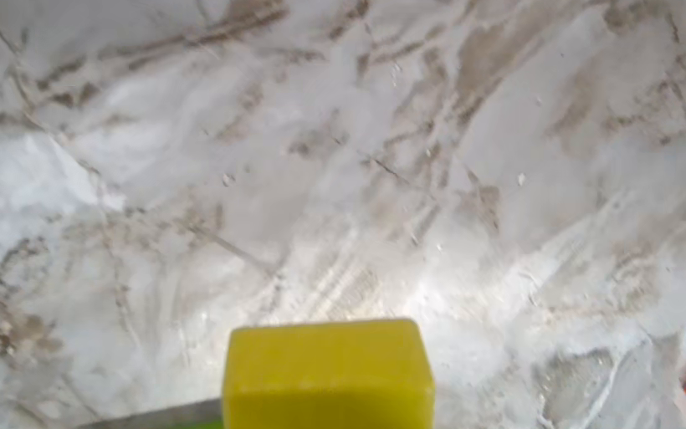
I need the actual distance from pixel (271, 171) to the long yellow painted rectangular block @ (326, 406), not the on-screen one. (in m) Just the number.
0.116
Find which of pixel (53, 374) and the long yellow painted rectangular block @ (326, 406) lies farther from the camera.
pixel (53, 374)
Is pixel (271, 171) more than 0.1m from where the picture was taken?
Yes.
